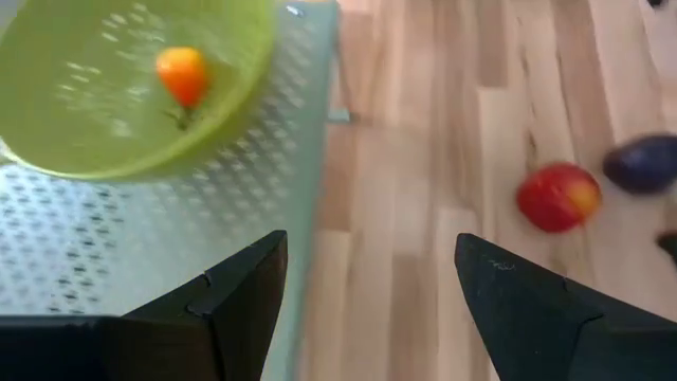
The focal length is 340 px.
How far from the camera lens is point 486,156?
1.173 ft

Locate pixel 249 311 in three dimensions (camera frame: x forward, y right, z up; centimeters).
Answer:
(7.4, -2.0, -2.6)

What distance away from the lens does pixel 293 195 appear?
204mm

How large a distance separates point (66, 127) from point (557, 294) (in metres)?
0.236

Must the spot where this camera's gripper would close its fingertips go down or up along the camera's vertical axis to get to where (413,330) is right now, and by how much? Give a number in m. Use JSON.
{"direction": "down", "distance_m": 0.106}

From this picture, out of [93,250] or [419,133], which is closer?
[93,250]

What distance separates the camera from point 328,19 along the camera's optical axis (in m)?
0.245

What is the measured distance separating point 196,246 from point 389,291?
191mm

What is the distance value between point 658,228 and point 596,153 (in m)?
0.086

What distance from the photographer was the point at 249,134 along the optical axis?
0.726 feet

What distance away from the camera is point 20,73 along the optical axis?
0.185 metres

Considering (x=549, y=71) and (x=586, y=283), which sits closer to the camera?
(x=586, y=283)

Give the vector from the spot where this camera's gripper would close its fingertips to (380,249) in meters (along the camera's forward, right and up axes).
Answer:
(0.229, 0.028, -0.036)

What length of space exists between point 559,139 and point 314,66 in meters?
0.275

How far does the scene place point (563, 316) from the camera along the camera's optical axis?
61 mm

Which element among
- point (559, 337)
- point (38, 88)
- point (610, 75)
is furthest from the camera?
point (610, 75)

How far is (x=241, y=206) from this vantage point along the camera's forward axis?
0.672 feet

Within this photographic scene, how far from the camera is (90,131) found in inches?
7.57

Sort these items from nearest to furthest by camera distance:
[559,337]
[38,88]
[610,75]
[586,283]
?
1. [559,337]
2. [38,88]
3. [586,283]
4. [610,75]

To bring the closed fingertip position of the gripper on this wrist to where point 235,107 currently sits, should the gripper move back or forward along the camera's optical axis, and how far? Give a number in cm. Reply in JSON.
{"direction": "forward", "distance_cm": 4.3}

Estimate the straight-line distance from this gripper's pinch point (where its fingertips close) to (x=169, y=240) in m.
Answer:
0.145

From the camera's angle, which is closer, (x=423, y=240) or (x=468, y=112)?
(x=423, y=240)

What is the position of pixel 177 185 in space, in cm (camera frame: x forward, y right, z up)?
(21.3, -10.3, 0.5)

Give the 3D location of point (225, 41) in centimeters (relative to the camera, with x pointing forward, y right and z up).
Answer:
(21.0, -7.1, 9.3)

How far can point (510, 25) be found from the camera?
408mm

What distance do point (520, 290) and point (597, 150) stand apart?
35.6 centimetres

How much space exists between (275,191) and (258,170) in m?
0.018
